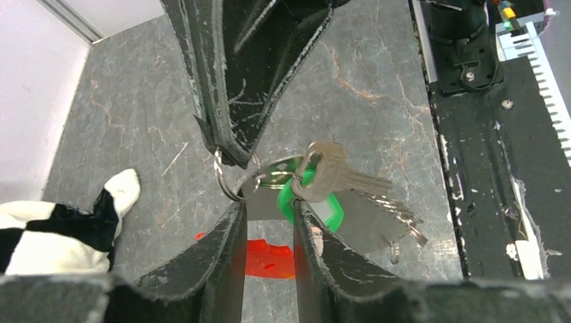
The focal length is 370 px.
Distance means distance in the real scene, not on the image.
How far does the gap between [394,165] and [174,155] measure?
348 millimetres

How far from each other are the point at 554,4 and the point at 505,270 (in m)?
0.33

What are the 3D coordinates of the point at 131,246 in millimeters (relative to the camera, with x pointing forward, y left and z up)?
(555, 235, -130)

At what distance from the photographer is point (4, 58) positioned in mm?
695

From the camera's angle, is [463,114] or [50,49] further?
[50,49]

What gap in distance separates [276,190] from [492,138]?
358 mm

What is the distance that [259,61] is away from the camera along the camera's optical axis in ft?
0.45

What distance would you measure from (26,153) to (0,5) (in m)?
0.29

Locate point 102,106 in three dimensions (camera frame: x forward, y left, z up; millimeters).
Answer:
(739, 373, 112)

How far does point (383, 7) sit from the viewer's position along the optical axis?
1.856 ft

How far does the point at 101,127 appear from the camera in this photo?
710mm

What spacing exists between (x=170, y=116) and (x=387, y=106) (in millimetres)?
374

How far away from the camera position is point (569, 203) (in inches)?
14.34

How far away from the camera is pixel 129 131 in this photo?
674 mm

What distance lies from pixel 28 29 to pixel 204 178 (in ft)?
1.80

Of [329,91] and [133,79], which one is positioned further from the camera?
[133,79]

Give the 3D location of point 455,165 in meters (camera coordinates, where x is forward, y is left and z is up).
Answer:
(0.425, -0.193, -0.004)

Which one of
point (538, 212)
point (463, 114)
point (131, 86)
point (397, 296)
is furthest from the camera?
point (131, 86)

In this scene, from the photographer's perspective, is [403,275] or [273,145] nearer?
[403,275]

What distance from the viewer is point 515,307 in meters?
0.03

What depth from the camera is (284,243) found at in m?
0.46

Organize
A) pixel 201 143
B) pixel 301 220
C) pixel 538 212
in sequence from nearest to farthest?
1. pixel 301 220
2. pixel 538 212
3. pixel 201 143

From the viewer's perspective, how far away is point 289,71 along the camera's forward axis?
14.4cm
